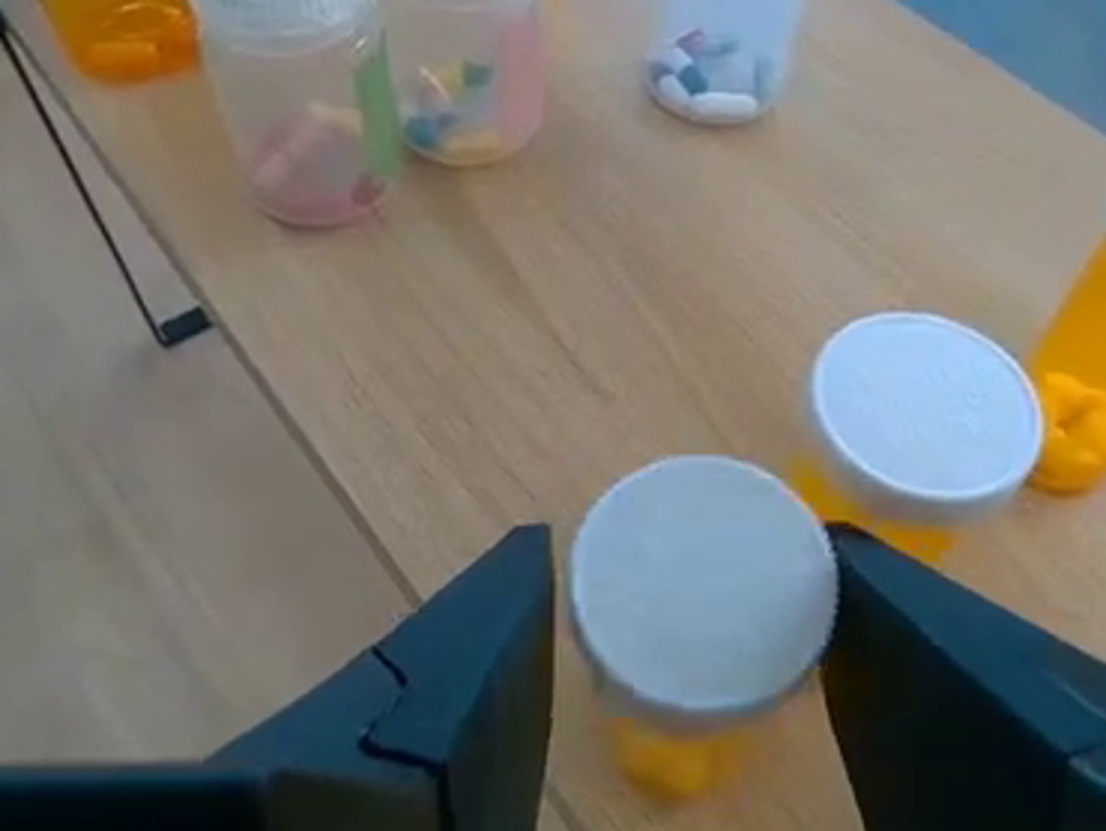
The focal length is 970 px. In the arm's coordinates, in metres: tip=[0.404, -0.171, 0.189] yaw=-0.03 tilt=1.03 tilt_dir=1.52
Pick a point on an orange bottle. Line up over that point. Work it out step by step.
Orange bottle: at (697, 614)
Where the gripper would land: (701, 562)
Gap right in the image ~ -0.003 m
Gap up in the image ~ -0.012 m
Image right, in the arm's axes = (cos(yaw), sin(yaw)) = (cos(-0.03), sin(-0.03)) = (1.000, -0.030)
Image up, in the arm's axes = (-sin(yaw), cos(yaw)) = (0.030, 1.000)
Move = gap right * image right + gap up * image up = -0.003 * (1.000, -0.030) + (-0.012) * (0.030, 1.000) = (-0.003, -0.012) m
New position = tip + move = (0.404, -0.171) + (-0.003, -0.012) = (0.401, -0.183) m
Length of the move = sqrt((-0.003)**2 + (-0.012)**2) = 0.012 m
Already lined up (within 0.02 m)? 0.012 < 0.02, so yes
